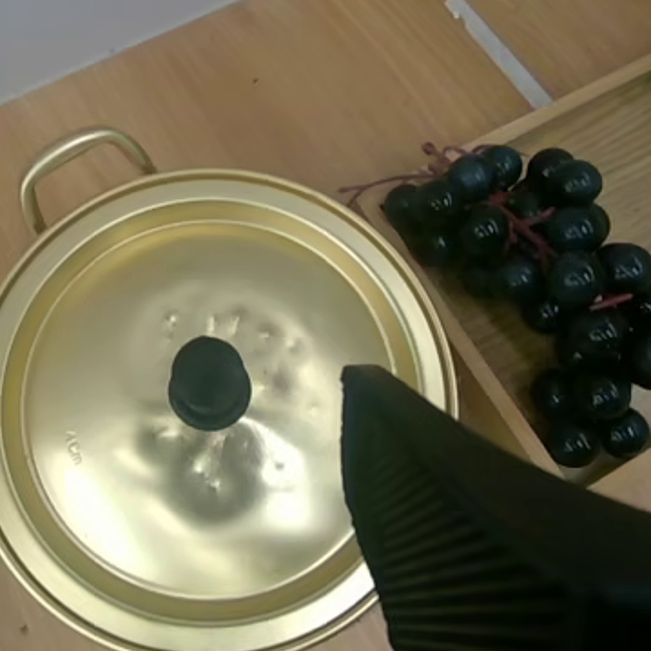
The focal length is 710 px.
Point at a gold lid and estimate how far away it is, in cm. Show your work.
Pixel: (174, 523)
Endpoints: (96, 640), (300, 185)
Span in the image = sqrt((300 - 96)^2 + (640 - 185)^2) = 499 px
Physical span ≈ 17.1 cm
Depth = focal length * physical span / span in the image = 710 * 17.1 / 499 = 24.3 cm
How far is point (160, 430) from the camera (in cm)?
23.9
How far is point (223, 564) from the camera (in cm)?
22.8
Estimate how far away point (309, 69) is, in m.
0.389
